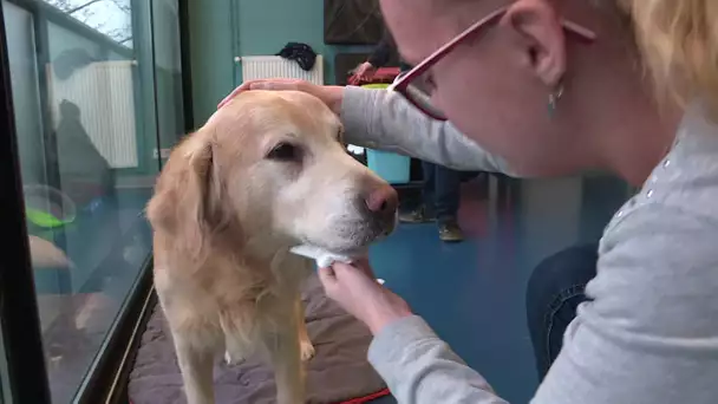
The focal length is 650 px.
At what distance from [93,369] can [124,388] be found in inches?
4.3

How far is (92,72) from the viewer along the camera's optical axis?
2162 mm

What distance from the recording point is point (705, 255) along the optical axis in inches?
17.8

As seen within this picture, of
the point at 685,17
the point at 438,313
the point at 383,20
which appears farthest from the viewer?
the point at 438,313

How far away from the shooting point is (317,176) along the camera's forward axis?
1071 millimetres

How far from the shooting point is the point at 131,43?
9.48 feet

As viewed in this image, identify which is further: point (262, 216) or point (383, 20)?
point (262, 216)

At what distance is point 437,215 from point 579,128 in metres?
2.60

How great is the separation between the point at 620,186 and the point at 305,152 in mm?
3558

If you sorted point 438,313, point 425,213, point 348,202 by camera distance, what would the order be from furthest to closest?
point 425,213
point 438,313
point 348,202

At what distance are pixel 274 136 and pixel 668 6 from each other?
73 cm

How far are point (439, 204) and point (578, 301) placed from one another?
6.86 ft

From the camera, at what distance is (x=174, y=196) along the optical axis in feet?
3.65

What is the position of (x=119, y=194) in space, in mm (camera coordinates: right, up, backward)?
(-947, 30, -2588)

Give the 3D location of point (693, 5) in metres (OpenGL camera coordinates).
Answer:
(0.23, 0.14, -0.46)

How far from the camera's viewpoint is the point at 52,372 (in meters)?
1.42

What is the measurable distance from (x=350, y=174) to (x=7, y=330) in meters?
0.62

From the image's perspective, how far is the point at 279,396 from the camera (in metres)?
1.37

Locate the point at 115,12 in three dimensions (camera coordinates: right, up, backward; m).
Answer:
(-0.93, 0.72, -2.49)

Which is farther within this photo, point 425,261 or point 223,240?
point 425,261

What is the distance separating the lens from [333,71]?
16.1 feet

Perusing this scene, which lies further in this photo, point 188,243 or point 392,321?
point 188,243

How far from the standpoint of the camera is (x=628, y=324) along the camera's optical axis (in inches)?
19.1
